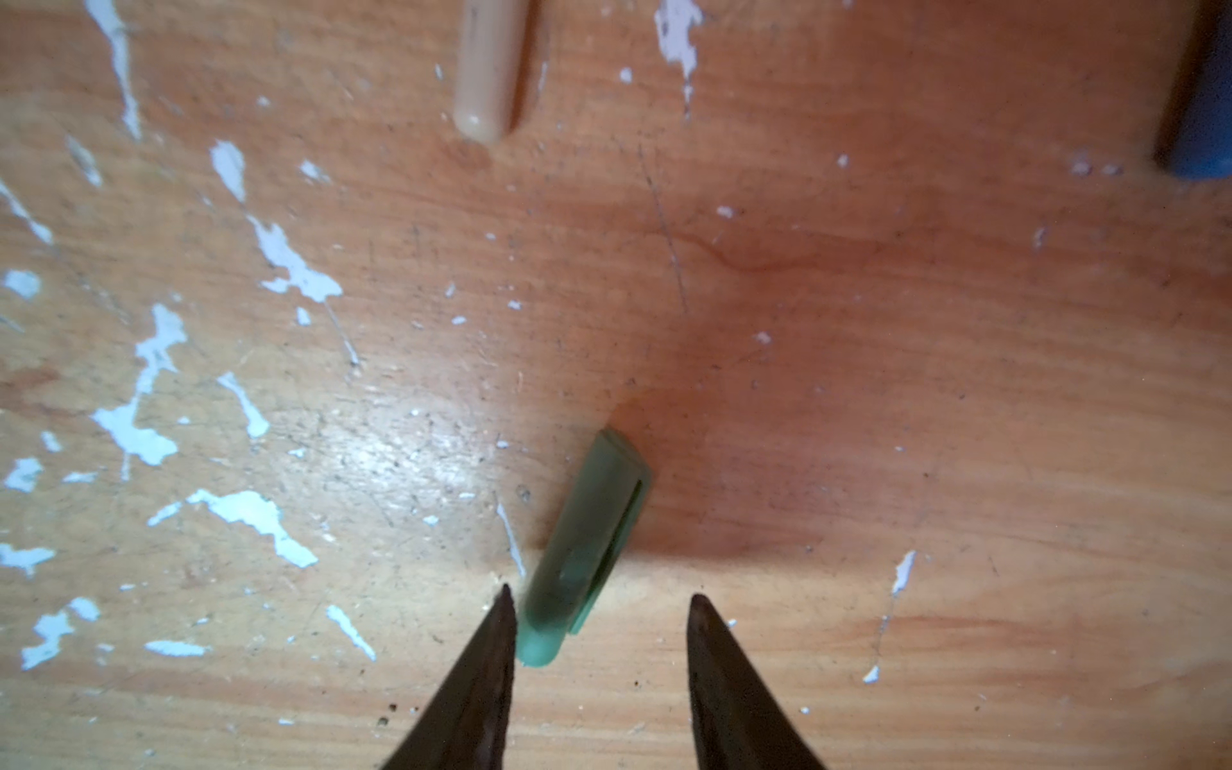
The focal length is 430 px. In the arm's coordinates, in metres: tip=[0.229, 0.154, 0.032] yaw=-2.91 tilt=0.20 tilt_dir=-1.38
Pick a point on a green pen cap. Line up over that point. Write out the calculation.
Green pen cap: at (586, 539)
Spot straight below the gripper: (596, 593)
Error right in the image ≈ -0.003 m
Error up in the image ≈ 0.014 m
Image right, in the arm's axes = (cos(yaw), sin(yaw)) = (cos(-2.91), sin(-2.91)) = (-0.973, -0.230)
Image up, in the arm's axes = (-sin(yaw), cos(yaw)) = (0.230, -0.973)
Move = error right × image right + error up × image up = -0.003 × (-0.973, -0.230) + 0.014 × (0.230, -0.973) = (0.006, -0.013) m
New position = tip + move = (0.229, 0.154) + (0.006, -0.013) = (0.235, 0.141) m
Length of the move = √(0.006² + (-0.013)²) = 0.014 m
Lined up before moving (within 0.02 m)? 0.014 < 0.02, so yes
